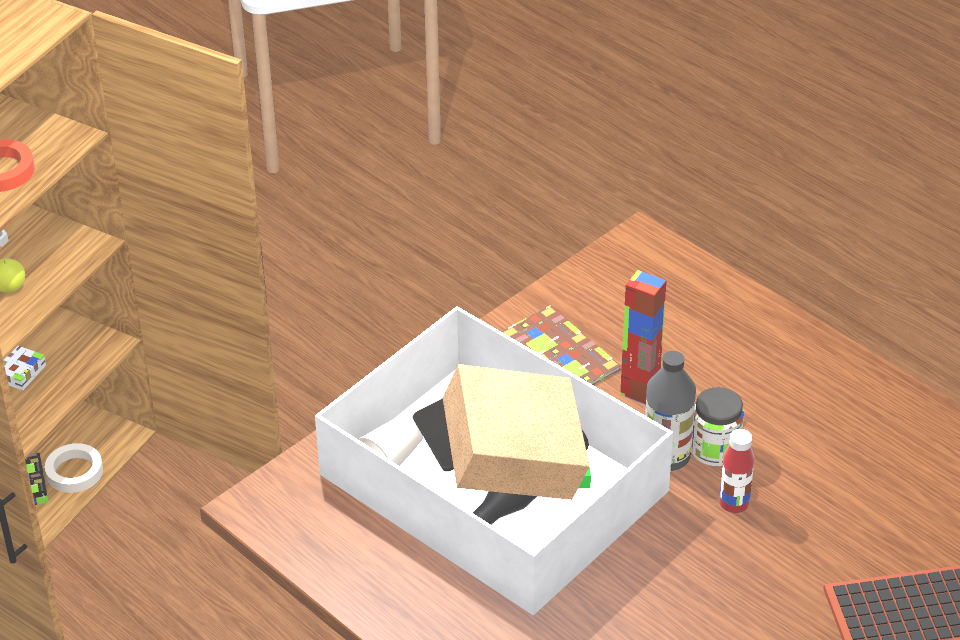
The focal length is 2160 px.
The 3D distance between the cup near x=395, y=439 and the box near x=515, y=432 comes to 0.22 metres.
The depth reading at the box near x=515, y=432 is 2.93 metres.
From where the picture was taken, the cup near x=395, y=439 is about 3.06 metres away.
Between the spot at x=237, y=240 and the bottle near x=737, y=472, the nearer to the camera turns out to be the bottle near x=737, y=472.
